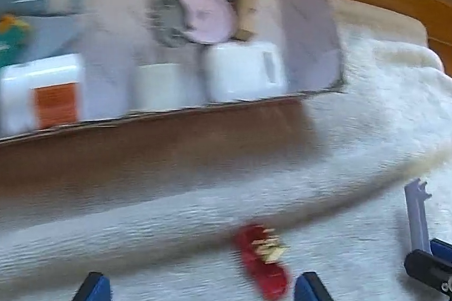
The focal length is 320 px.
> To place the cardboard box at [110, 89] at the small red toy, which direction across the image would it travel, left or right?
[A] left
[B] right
B
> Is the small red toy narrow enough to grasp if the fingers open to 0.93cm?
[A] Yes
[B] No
B
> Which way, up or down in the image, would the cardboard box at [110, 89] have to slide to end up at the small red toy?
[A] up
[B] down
B
